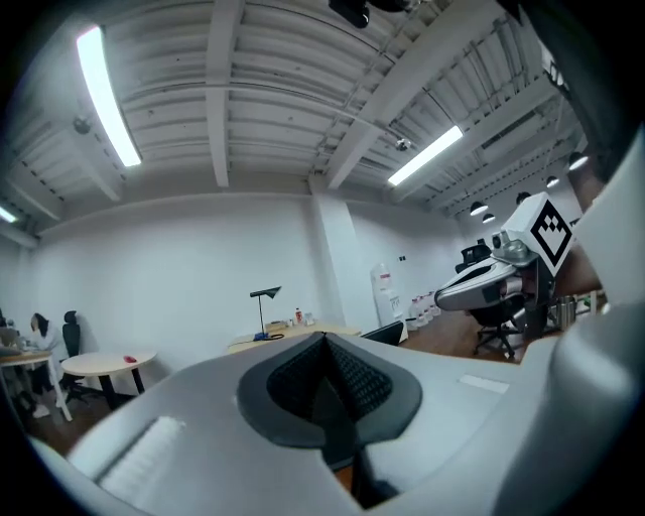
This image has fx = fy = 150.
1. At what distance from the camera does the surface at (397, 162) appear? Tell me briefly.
It's 8.0 ft away.
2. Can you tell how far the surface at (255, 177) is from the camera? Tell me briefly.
6.7 ft, roughly.
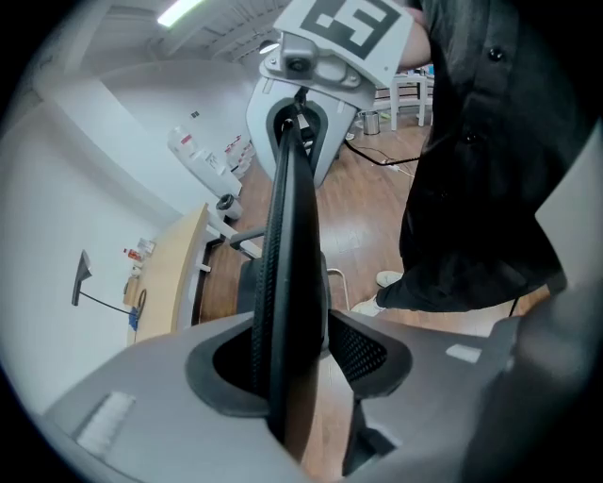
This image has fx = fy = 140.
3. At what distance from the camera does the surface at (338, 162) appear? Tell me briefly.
It's 5.2 ft away.
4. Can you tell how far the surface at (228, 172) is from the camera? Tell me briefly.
6.5 ft, roughly.
